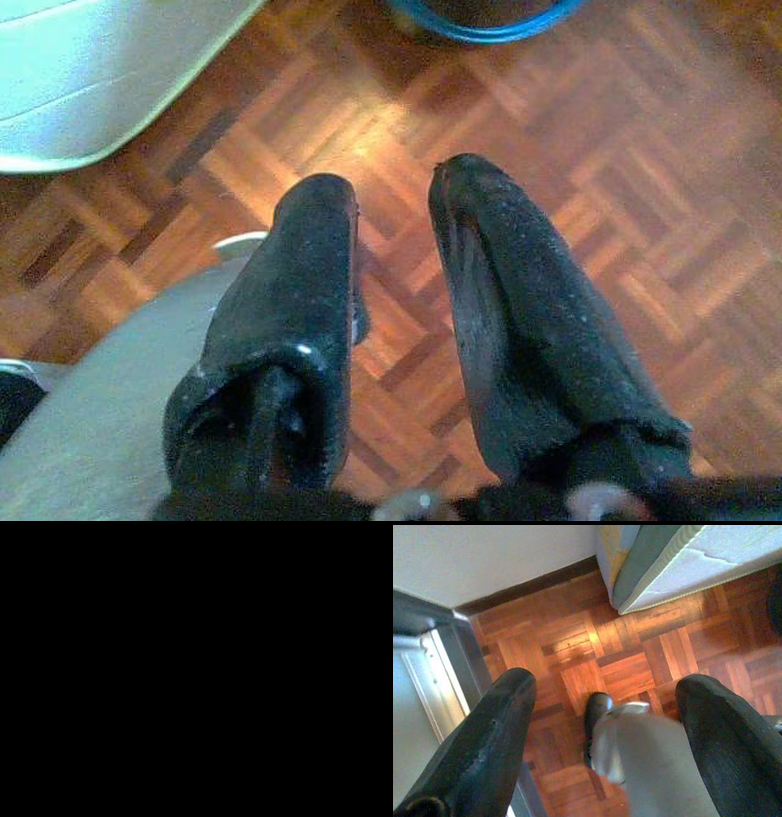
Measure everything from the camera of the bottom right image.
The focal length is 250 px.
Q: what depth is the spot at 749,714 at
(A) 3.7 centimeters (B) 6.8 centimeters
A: (B)
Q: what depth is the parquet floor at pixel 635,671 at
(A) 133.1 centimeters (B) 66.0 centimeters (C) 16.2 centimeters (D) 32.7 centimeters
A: (B)
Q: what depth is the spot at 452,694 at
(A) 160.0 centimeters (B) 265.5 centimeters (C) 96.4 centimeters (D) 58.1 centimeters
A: (D)
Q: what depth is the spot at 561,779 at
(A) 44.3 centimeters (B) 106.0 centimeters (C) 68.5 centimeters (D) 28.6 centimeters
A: (C)
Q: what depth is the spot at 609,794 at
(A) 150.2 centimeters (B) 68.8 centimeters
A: (B)
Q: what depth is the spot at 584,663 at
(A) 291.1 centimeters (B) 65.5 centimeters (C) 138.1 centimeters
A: (B)
